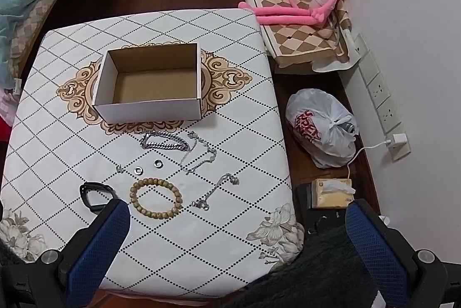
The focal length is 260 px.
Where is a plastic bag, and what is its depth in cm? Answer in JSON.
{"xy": [323, 127], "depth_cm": 77.5}
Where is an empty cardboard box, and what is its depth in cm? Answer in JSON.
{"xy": [150, 83], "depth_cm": 48.1}
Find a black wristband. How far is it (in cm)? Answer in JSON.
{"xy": [95, 194], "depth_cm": 38.1}
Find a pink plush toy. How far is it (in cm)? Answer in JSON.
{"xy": [322, 14], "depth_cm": 78.7}
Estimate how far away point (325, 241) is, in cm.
37.1
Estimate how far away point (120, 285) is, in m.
0.327
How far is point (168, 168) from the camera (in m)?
0.415
